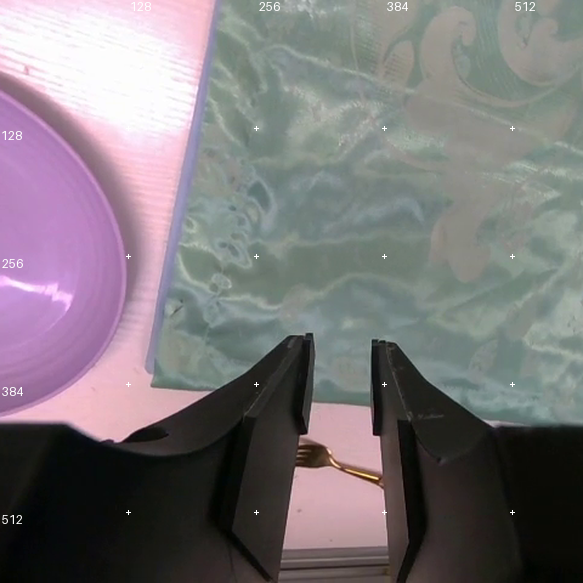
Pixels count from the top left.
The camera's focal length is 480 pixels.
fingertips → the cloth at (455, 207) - 206 mm
